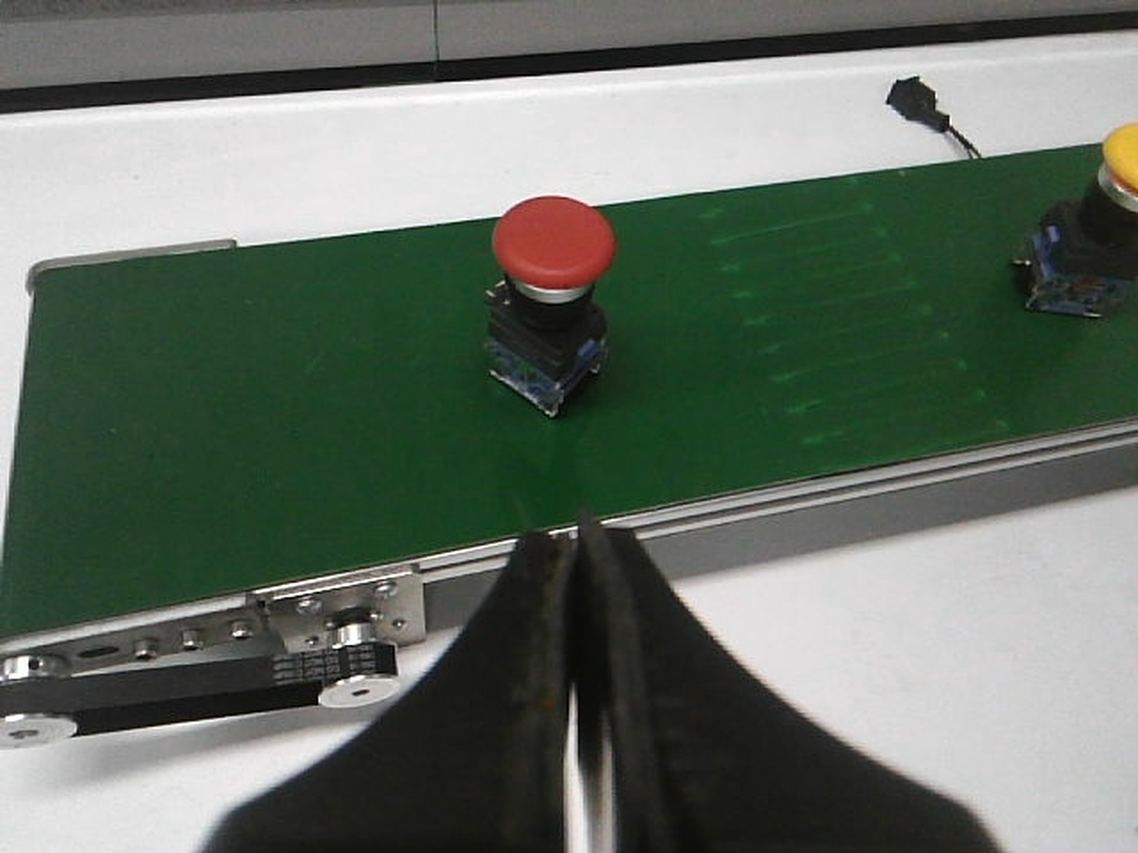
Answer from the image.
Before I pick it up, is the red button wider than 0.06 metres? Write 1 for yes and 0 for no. 0
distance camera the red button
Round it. Approximately 0.27 metres
